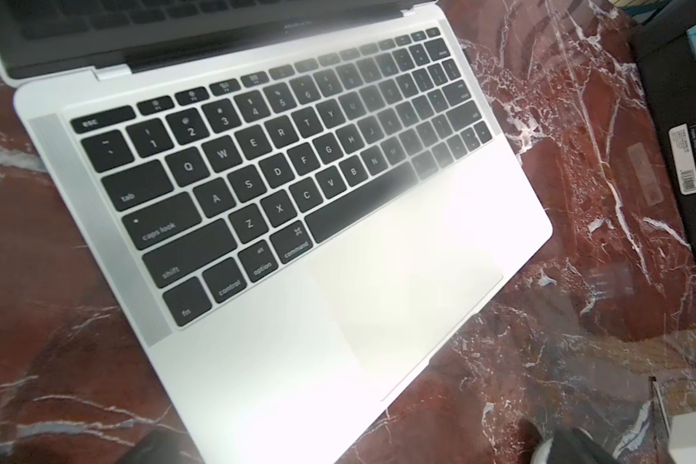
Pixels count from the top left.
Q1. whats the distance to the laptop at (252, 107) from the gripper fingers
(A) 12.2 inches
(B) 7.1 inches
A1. (B)

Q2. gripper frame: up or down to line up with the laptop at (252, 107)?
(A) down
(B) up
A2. (B)

